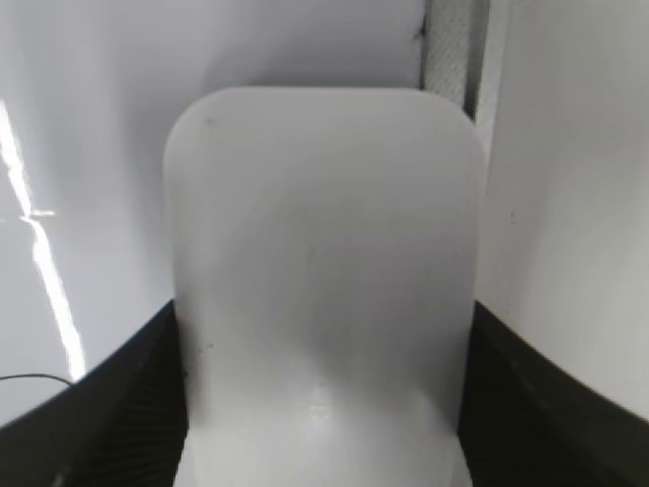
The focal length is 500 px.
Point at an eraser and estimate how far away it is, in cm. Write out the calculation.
Location: (325, 263)
Endpoints: (176, 287), (473, 287)
Size in the image = 473 - 176 = 297 px
True size ≈ 5.9 cm
Distance from the camera = focal length · true size / size in the image = 500 · 5.9 / 297 = 9.9 cm
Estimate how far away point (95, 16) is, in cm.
11.3
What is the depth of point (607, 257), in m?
0.140
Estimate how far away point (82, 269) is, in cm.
13.9
